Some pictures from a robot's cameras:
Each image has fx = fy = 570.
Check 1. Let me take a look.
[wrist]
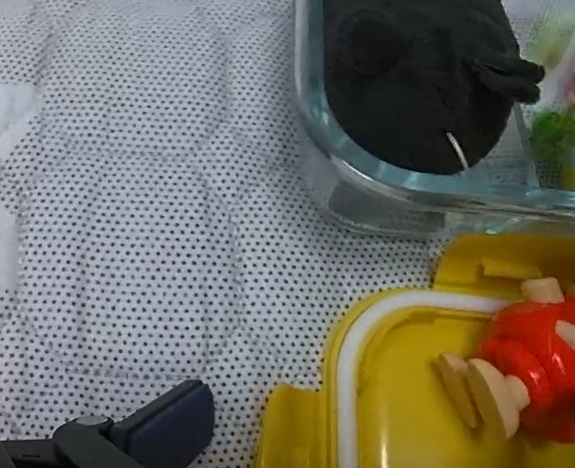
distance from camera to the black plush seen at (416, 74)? Maybe 6.2 inches.
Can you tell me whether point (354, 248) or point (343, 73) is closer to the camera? Point (343, 73), I think.
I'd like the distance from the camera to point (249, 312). I'd estimate 7.2 inches.
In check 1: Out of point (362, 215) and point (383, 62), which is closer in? I'd say point (383, 62).
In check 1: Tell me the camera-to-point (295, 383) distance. I'd say 6.9 inches.
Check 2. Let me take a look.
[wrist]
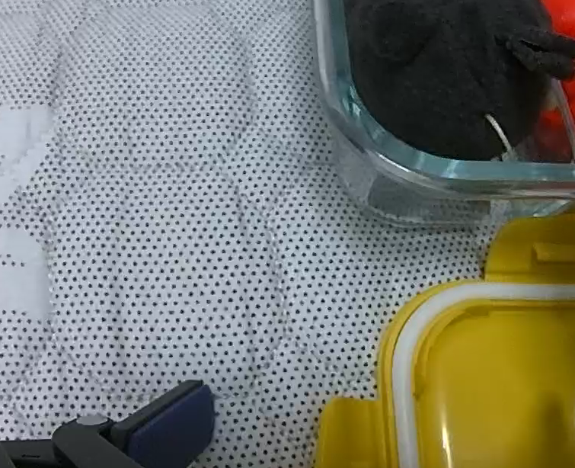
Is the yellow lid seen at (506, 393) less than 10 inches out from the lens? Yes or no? Yes.
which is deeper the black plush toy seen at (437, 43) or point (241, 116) Point (241, 116).
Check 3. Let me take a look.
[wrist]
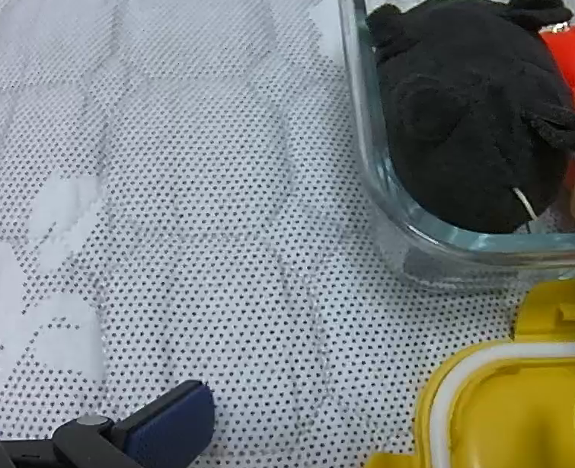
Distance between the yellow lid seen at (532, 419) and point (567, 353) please The distance is about 1.1 inches.
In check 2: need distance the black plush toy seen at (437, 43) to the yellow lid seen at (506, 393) ~4.3 inches
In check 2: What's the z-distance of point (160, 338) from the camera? Point (160, 338) sits about 6.6 inches away.
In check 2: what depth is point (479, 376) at 6.6 inches.
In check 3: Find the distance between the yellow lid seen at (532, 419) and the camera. About 6.9 inches.
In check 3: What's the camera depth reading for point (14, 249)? Maybe 7.7 inches.
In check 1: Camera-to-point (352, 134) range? That's 6.5 inches.
